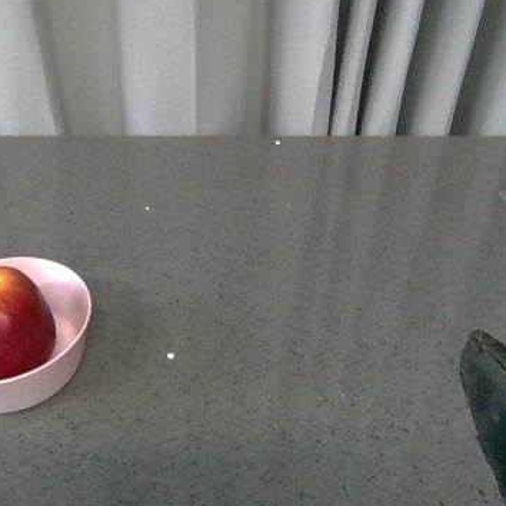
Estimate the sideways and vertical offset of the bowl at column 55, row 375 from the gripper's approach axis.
Left 3.5 in, down 7.9 in
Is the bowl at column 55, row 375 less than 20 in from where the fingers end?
Yes
